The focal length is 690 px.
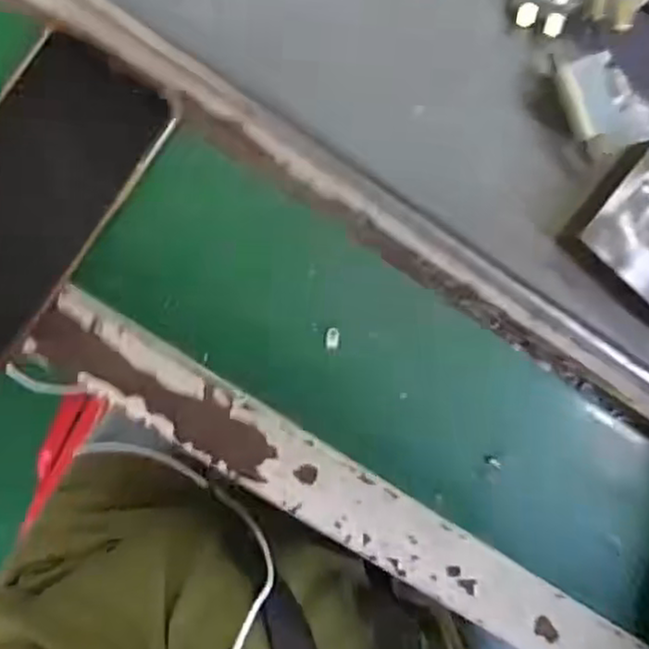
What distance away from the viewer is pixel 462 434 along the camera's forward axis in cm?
42.2

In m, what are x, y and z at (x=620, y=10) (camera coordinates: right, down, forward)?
(0.142, -0.151, 0.318)

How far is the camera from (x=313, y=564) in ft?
1.382

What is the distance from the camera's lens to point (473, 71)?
33.9cm

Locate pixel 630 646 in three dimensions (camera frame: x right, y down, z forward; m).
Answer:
(0.174, 0.181, 0.423)

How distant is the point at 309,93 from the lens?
346mm

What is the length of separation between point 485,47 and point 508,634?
1.059ft

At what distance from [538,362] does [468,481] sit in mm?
81

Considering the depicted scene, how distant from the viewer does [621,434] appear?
1.372ft

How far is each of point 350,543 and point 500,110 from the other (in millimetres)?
244

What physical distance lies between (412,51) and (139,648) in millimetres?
330

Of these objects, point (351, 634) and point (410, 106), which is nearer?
point (410, 106)

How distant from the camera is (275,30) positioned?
0.336 metres

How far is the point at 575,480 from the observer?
42.9 cm

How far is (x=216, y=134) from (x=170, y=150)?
2.5cm

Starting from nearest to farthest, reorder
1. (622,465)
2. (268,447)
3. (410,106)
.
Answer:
(410,106)
(268,447)
(622,465)

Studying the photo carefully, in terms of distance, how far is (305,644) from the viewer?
1.244 feet

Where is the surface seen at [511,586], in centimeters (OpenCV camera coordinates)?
(10.5, 14.4, 41.0)

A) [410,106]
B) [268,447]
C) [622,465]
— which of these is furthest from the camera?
[622,465]

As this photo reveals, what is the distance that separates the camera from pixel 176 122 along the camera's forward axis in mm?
347

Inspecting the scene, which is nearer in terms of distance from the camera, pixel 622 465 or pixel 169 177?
pixel 169 177

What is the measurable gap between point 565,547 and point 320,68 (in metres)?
0.312

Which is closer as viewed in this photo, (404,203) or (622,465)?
(404,203)
